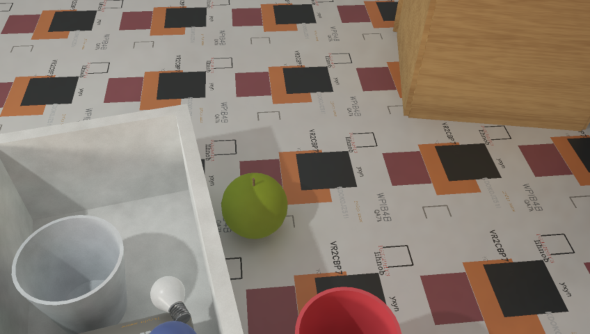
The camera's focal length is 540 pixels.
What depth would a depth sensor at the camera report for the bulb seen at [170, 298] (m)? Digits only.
0.443

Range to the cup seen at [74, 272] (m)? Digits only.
0.523

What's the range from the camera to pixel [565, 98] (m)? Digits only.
0.690

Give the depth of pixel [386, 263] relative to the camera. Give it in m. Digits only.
0.572

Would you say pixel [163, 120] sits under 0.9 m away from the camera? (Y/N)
Y

